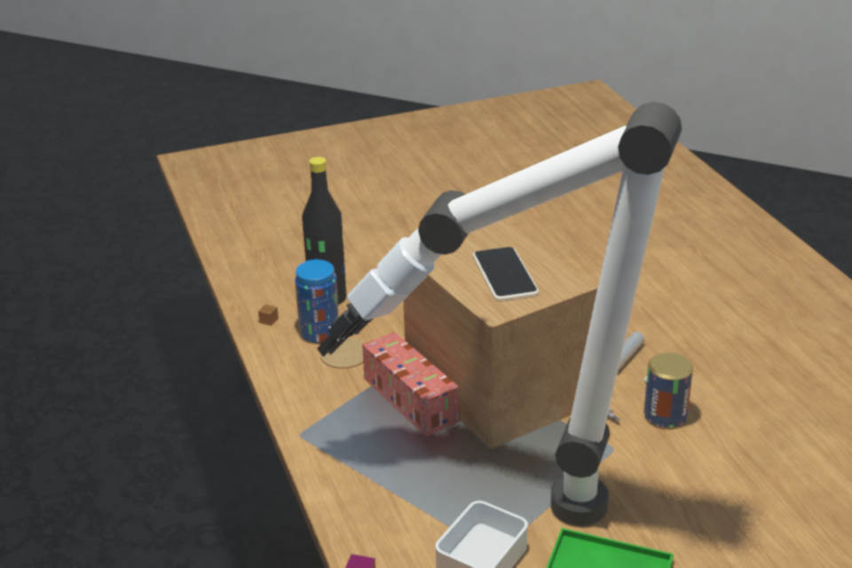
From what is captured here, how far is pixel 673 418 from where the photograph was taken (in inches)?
81.58

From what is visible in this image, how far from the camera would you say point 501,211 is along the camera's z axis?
171.1 cm

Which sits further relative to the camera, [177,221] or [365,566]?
[177,221]

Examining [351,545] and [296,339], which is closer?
[351,545]

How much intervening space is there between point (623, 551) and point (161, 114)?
11.547 feet

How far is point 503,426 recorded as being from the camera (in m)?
2.042

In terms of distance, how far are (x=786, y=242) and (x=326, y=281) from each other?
1001 millimetres

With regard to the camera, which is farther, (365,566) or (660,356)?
(660,356)

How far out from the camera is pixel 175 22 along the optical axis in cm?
529.1

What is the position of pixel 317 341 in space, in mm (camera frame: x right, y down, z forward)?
(-203, 107, 2313)

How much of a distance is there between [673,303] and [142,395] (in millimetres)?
1598

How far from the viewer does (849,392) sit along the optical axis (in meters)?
2.161

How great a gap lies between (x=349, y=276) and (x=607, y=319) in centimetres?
91.6

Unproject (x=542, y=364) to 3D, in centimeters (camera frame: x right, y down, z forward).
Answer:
(19.1, 13.1, 202.3)

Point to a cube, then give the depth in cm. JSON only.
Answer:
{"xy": [268, 315], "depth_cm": 236.0}

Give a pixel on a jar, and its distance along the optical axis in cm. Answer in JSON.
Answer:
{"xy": [316, 299], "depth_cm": 226.3}

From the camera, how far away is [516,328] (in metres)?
1.952

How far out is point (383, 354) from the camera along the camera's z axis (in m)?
2.153

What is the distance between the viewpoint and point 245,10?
5102 millimetres
